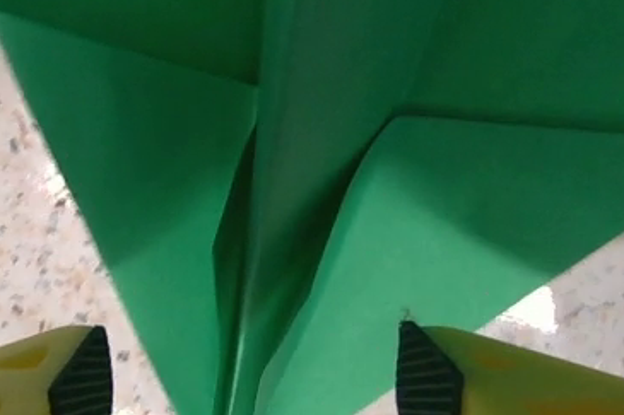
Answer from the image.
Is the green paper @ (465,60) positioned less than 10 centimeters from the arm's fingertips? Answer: Yes
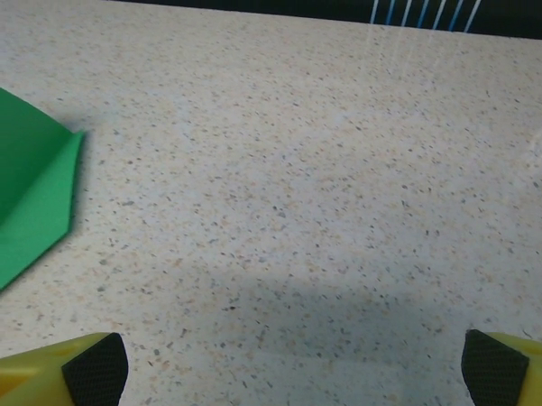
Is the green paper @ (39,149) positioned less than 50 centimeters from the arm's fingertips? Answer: Yes
